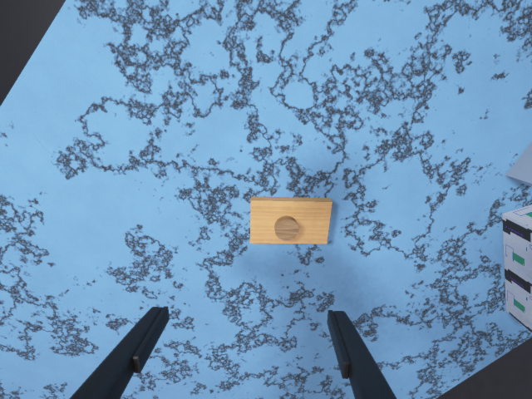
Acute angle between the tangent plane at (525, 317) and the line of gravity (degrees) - 0 deg
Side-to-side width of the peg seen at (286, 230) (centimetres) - 2.2 cm
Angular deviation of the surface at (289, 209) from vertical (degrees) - 90 deg
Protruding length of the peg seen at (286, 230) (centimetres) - 0.8 cm
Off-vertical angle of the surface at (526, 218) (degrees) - 0 deg
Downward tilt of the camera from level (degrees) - 69 deg
